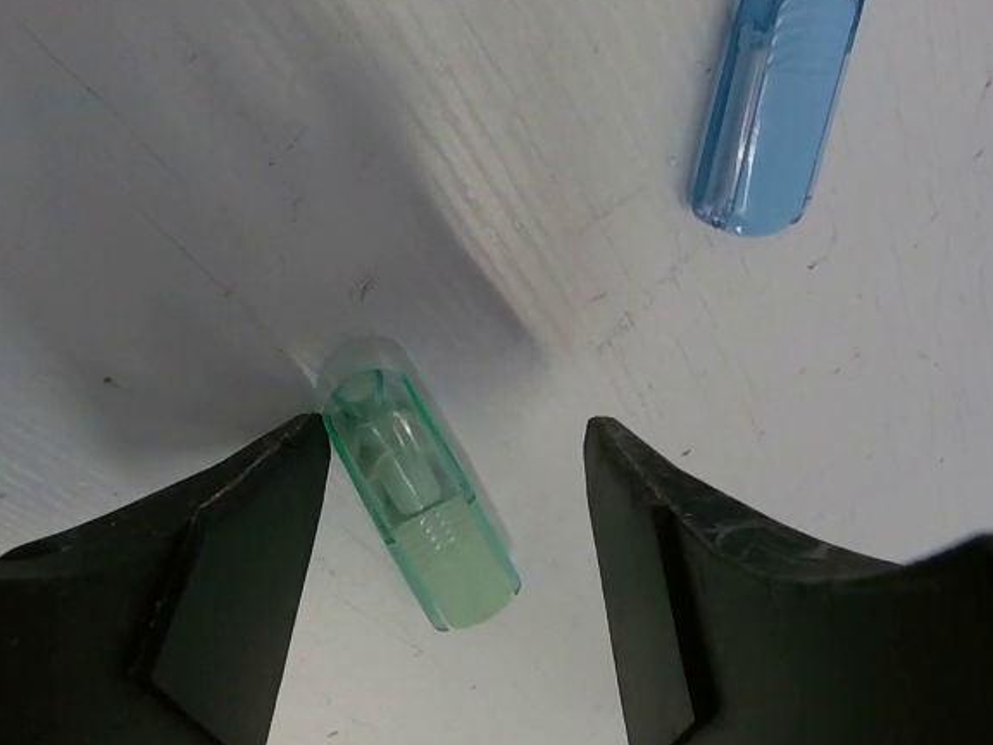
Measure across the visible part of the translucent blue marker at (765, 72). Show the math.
Physical size ~ 2.4 cm
Endpoints: (724, 62), (836, 90)
Apparent size = sqrt((836 - 724)**2 + (90 - 62)**2) = 115 px
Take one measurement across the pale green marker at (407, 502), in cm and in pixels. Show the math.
Physical size ~ 2.4 cm
Endpoints: (375, 520), (465, 472)
Apparent size = sqrt((465 - 375)**2 + (520 - 472)**2) = 102 px
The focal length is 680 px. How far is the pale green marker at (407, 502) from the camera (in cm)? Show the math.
Distance from the camera = focal length * physical size / apparent size = 680 * 2.4 / 102 = 16.0 cm
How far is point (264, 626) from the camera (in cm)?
11.0
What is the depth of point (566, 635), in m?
0.22
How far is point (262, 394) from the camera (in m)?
0.14
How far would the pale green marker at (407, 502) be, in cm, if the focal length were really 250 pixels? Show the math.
Distance from the camera = focal length * physical size / apparent size = 250 * 2.4 / 102 = 5.9 cm
